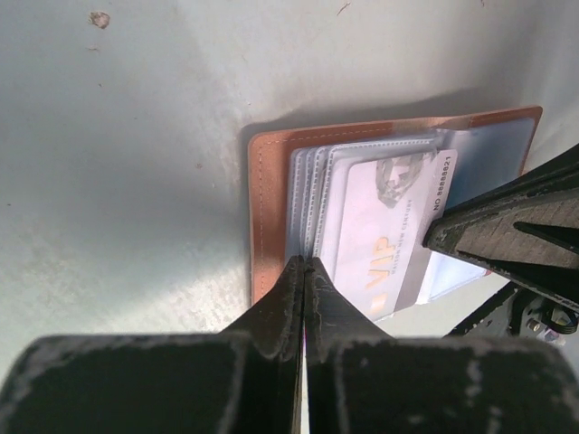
Operator: In this image, which is closer: pixel 44,404 or pixel 338,20?
Robot: pixel 44,404
Operator: I want the one farther from the camera, pixel 413,71 or pixel 195,180.
Robot: pixel 413,71
Operator: What's the distance to the open card holder at 269,208 from the camera position, in centimeters?
Robot: ~14.2 centimetres
Operator: distance from camera to pixel 329,154, in centimeters?
Robot: ~13.6 centimetres
Operator: Who's closer to the camera, pixel 446,394 or pixel 538,140?
Robot: pixel 446,394
Operator: Can you estimate how far the open card holder at 269,208 is from pixel 44,404, in centimeters?
Robot: ~11.3 centimetres
Operator: In three-dimensional space, how far apart are pixel 446,394 and pixel 538,140, in centimeters?
Robot: ~24.5 centimetres
